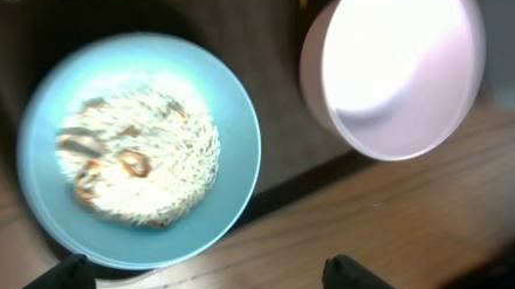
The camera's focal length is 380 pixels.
Query: Compared to 80 millimetres, is the light blue bowl wider?
Result: Yes
Query: How far into the scene is the light blue bowl, counting from the camera (mm)?
Result: From the viewpoint of this photo, the light blue bowl is 215 millimetres away.
